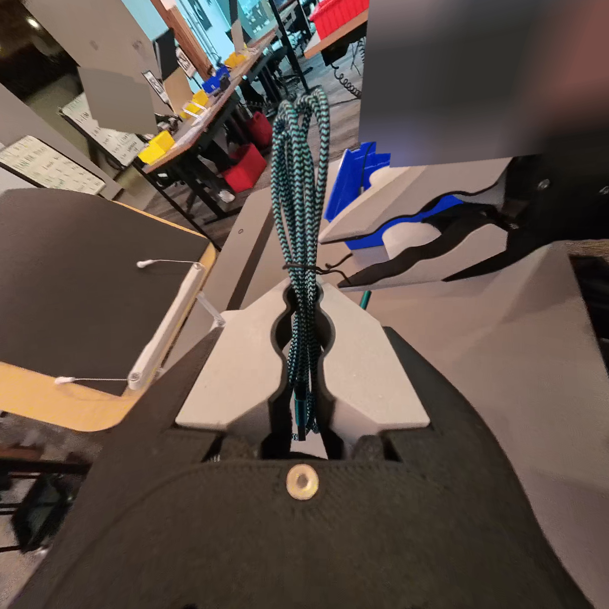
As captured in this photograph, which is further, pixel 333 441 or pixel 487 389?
pixel 333 441

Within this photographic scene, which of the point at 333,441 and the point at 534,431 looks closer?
the point at 534,431

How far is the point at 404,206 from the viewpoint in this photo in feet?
0.415

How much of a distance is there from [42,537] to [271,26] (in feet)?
19.149

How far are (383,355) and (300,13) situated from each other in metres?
6.646

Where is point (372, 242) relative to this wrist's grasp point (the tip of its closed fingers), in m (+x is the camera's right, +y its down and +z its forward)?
(0.130, -0.103, 0.336)

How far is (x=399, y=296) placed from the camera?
41.8 cm

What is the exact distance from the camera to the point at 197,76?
154.31 inches

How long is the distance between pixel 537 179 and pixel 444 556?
0.543ft

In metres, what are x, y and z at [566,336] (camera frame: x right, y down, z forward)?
(0.297, 0.036, 0.290)

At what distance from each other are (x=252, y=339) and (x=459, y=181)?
123mm

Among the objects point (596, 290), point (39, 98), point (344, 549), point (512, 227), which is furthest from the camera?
point (39, 98)

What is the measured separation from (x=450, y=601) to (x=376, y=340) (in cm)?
6.0

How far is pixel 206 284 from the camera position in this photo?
74.0 cm

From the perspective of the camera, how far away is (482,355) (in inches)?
12.58

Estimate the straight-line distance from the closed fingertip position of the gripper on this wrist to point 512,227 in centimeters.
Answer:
12.4

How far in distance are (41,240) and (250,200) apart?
603 millimetres

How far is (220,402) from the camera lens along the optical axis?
6.8cm

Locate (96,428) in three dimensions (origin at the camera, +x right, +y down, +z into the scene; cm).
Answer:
(-26.8, 16.1, 33.0)

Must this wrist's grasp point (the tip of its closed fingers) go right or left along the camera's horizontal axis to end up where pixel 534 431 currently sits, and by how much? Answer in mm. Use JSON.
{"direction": "right", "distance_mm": 237}

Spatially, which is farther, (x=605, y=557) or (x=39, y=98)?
(x=39, y=98)

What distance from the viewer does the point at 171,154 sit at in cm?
207.8

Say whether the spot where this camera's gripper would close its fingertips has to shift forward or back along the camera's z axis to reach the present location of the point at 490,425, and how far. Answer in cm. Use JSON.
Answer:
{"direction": "forward", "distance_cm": 12.9}

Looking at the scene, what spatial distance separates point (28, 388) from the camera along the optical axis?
32.4cm

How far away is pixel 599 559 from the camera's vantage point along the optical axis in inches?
8.14

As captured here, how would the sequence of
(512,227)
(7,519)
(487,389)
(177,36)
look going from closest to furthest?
(512,227) < (487,389) < (7,519) < (177,36)

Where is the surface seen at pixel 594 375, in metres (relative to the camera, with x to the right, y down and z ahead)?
(0.298, 0.073, 0.263)
